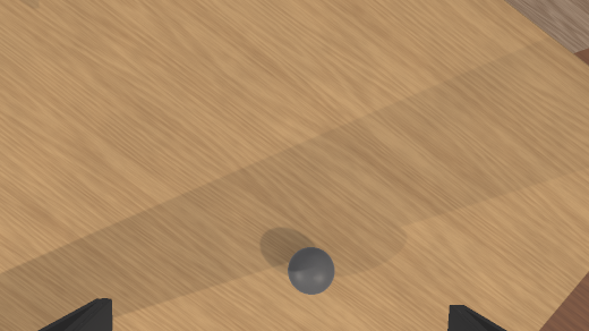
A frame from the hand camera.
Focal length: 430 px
Measured from the fingertips, the ball is 23 cm away.
In the photo, point 545,261 is found to the right of the gripper.
The horizontal offset in the image from the tool tip to point 501,203 is 20 cm to the right.
The forward distance from the fingertips along the gripper's axis to point 545,261 is 26 cm.
Along where the gripper points, the separation between its tips and point 501,203 is 26 cm.
